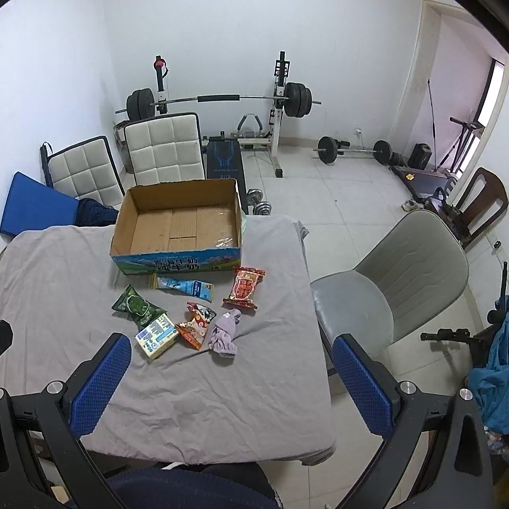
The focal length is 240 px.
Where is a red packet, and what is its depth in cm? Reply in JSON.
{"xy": [245, 288], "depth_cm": 56.8}
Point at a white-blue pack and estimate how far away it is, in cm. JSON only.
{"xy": [156, 337], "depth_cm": 48.3}
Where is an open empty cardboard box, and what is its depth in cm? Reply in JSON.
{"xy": [179, 227], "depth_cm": 69.3}
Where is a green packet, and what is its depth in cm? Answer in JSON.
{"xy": [136, 307], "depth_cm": 52.8}
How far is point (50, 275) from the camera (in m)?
0.60
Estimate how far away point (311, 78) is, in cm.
160.5
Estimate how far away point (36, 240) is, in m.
0.67
